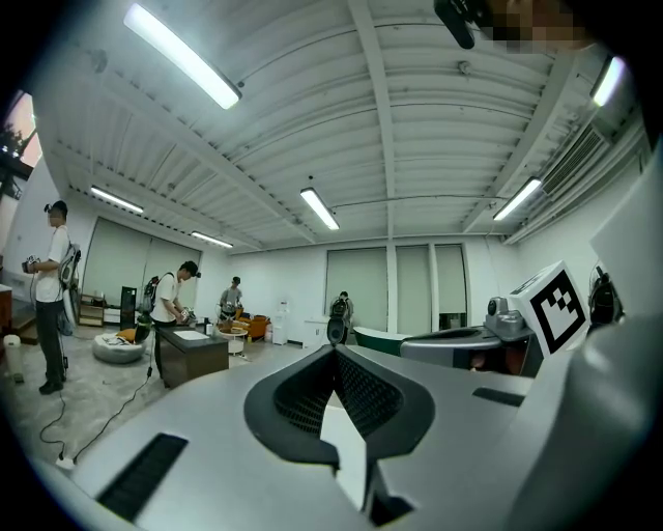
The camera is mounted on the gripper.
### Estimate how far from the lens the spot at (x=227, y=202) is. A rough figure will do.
I'd say 2.6 m.

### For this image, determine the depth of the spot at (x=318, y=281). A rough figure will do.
The spot at (x=318, y=281) sits about 4.1 m away.

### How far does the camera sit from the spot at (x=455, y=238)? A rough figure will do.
Looks like 3.2 m.

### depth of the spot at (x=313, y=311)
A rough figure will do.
About 3.9 m.

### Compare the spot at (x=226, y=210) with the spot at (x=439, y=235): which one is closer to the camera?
Should be the spot at (x=226, y=210).

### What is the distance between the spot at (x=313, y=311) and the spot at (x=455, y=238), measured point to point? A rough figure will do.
4.0 m

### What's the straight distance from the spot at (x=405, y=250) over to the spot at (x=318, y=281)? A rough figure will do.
Estimated: 2.3 m.

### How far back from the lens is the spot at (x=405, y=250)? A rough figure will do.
The depth is 3.6 m.

